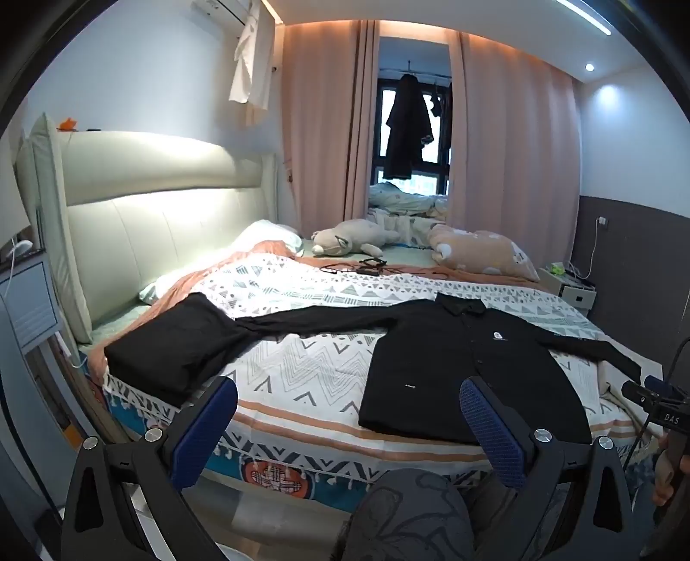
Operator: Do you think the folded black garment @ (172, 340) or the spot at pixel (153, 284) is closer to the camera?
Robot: The folded black garment @ (172, 340)
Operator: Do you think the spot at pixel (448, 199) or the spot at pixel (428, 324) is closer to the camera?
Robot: The spot at pixel (428, 324)
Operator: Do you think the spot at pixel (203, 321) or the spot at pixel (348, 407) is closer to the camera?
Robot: The spot at pixel (348, 407)
